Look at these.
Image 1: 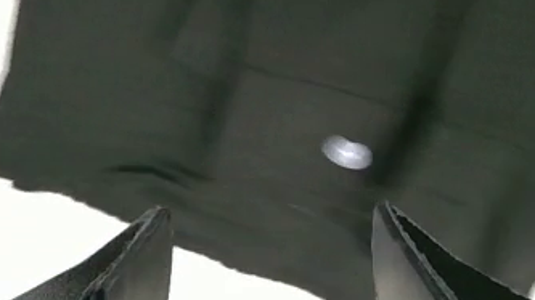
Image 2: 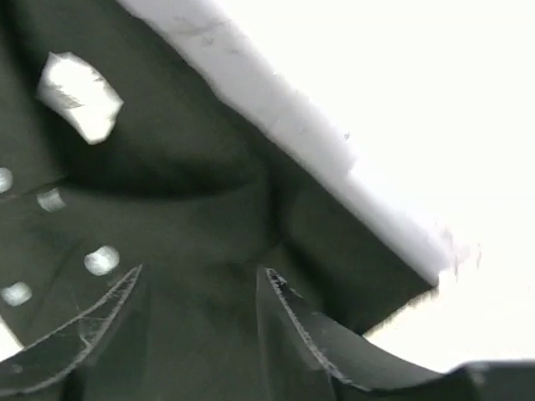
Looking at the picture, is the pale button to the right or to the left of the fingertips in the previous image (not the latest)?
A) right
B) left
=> A) right
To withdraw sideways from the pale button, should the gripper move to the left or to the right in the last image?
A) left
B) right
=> B) right
